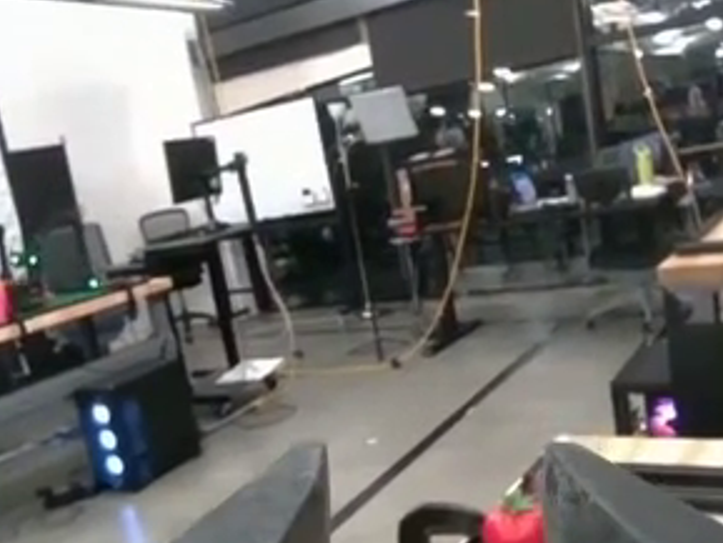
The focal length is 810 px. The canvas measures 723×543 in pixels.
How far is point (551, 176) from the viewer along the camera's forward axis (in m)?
4.31

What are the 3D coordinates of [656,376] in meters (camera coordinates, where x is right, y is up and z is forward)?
(0.786, -0.281, 2.137)

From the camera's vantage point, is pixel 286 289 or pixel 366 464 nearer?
pixel 366 464

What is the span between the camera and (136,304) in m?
3.65

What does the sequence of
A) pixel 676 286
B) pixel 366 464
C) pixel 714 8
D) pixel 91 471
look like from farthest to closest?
pixel 714 8
pixel 91 471
pixel 366 464
pixel 676 286

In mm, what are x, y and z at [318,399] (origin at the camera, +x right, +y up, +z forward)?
(-219, -656, 4107)

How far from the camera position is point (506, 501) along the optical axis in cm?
72.3

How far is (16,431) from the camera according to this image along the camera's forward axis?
324.9 centimetres

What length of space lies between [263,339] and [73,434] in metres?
2.10

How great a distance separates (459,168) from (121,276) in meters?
1.77

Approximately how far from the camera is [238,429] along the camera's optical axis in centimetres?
389.4

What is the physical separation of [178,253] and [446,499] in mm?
2060

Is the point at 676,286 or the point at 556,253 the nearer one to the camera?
the point at 676,286

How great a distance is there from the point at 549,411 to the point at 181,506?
153.0 cm

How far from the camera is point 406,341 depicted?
15.696 ft

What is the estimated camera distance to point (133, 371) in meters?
3.43

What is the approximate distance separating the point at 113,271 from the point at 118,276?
0.676 feet

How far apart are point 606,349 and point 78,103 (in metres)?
3.60

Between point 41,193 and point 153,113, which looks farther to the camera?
point 153,113

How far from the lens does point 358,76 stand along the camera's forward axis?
5348 millimetres

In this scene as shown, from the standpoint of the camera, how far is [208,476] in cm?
336.9

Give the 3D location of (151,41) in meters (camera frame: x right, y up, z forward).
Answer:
(-1.455, 1.580, 5.737)

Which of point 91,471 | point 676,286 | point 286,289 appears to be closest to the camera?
point 676,286
